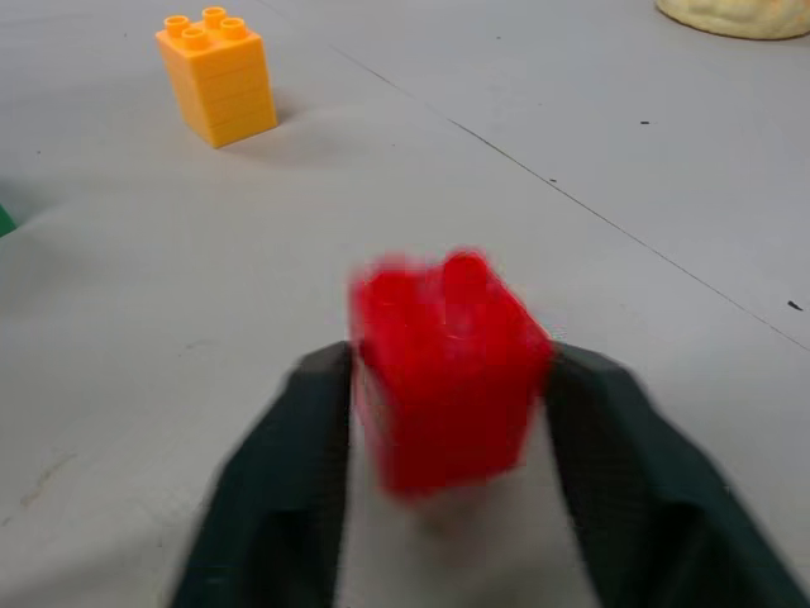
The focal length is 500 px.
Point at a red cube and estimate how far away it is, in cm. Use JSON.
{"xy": [453, 357], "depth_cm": 8.6}
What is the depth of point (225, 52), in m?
0.186
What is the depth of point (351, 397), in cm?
9.2
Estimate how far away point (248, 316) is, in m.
0.142
